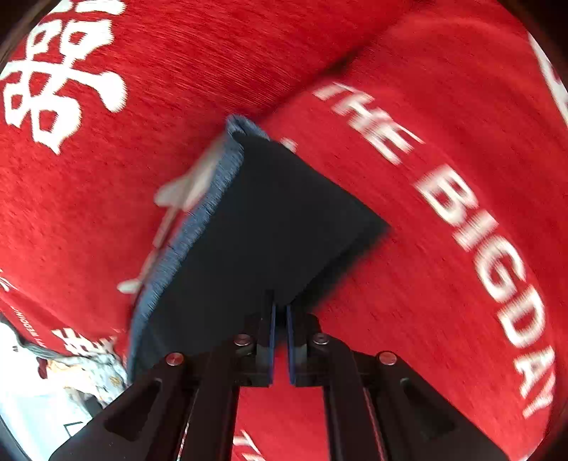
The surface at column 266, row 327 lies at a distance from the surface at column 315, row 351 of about 1.0 inches.
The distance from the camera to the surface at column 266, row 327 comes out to 3.7 inches.
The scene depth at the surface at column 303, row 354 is 3.0 inches.
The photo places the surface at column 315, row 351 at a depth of 3.0 inches.
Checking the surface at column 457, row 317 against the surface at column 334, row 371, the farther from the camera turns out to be the surface at column 457, row 317.
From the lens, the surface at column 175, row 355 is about 2.7 inches away.
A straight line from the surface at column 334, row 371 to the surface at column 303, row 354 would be 0.7 inches long.
